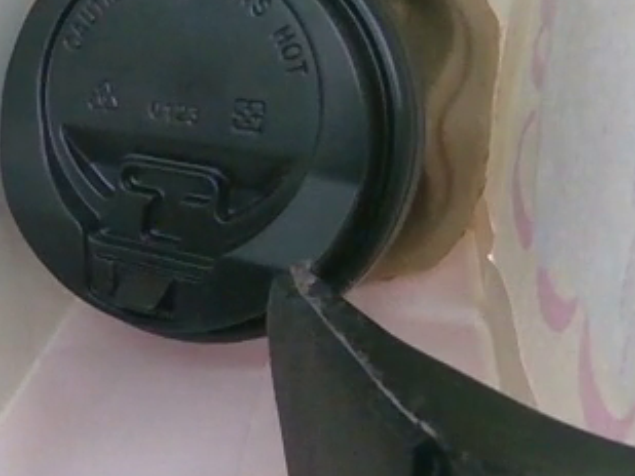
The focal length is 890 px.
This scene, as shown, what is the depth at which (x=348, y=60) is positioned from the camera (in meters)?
0.188

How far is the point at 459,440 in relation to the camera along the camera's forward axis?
8.0cm

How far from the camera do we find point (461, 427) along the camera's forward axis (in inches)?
3.34

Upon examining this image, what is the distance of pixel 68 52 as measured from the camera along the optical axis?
20.1cm

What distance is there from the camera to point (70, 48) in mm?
201

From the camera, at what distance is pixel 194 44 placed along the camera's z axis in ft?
0.640

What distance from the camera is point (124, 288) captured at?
0.211m

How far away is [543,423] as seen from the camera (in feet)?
0.293
